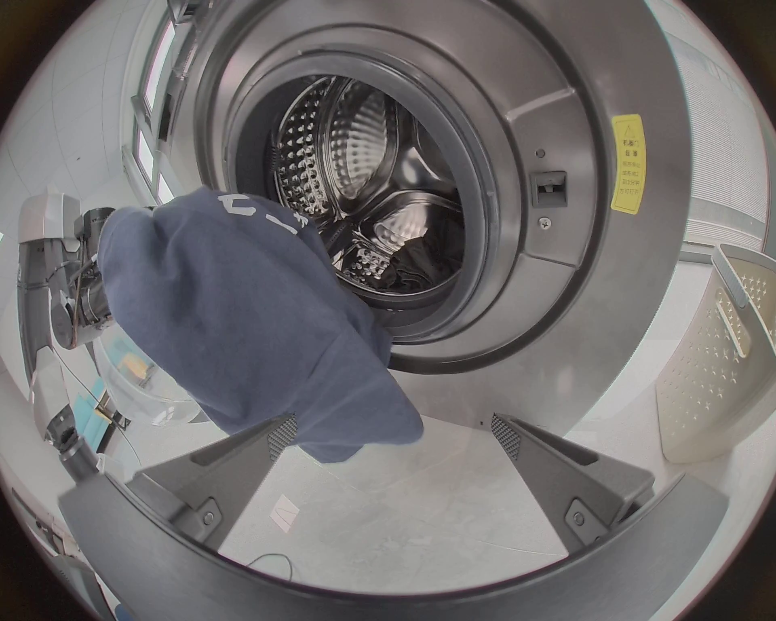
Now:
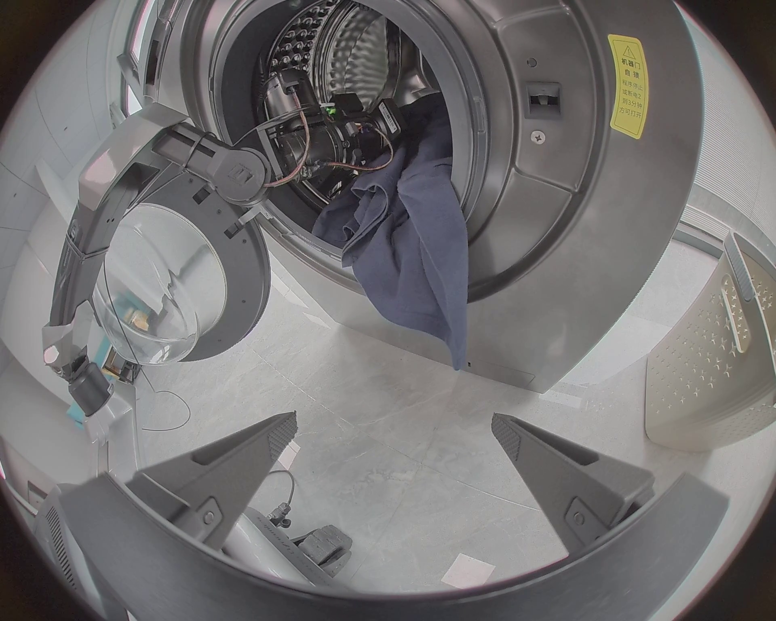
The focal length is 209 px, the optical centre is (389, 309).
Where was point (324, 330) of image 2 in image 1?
hidden
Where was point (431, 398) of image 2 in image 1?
[445, 459]
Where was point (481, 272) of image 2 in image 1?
[491, 341]
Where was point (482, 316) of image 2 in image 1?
[493, 380]
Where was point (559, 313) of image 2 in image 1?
[568, 371]
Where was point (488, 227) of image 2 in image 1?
[498, 303]
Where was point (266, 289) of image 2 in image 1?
hidden
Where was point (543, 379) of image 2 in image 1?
[557, 427]
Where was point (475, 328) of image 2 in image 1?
[487, 391]
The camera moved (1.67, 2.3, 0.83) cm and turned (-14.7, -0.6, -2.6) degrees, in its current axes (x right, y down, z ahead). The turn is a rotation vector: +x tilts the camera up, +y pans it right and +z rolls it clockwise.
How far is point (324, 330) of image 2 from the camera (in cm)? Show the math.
In image 1: hidden, so can't triangulate
Depth ≈ 68.6 cm
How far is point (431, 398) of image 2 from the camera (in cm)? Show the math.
In image 1: (445, 459)
Lens distortion: too large to triangulate
Depth ≈ 44.2 cm
